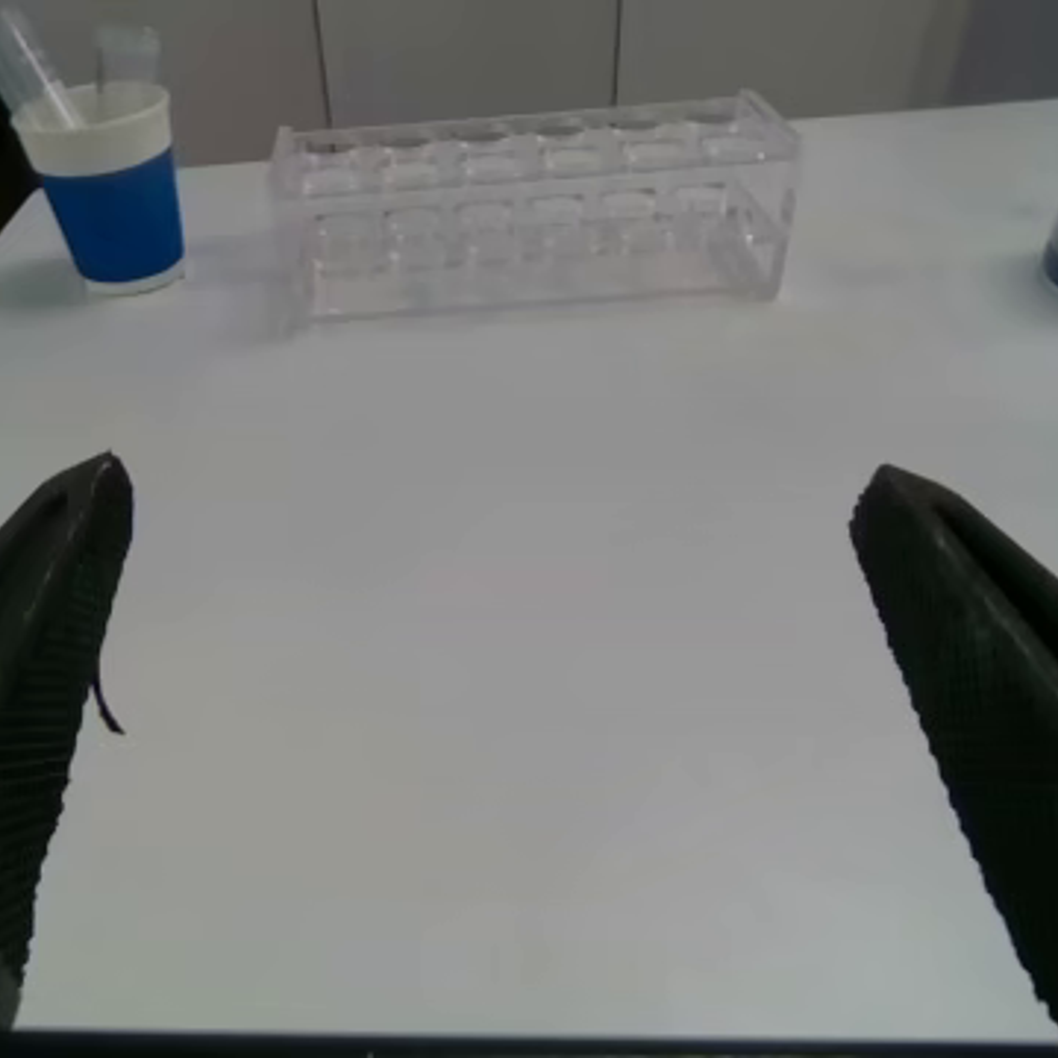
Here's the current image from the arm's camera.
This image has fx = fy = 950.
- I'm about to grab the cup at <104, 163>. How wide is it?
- 6.3 cm
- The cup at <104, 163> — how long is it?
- 10.8 cm
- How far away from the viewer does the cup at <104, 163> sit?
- 45.9 cm
